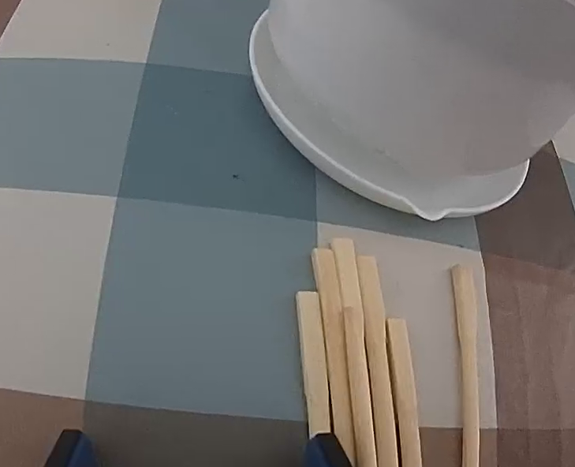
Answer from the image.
How far into the scene is the point at (368, 453), counting from the camera? (in metres)
=> approx. 0.122 m
Range to the point at (334, 156)? (in metres)
=> approx. 0.149 m
Check which of the point at (430, 166) and the point at (174, 460) is farther from the camera.
=> the point at (430, 166)
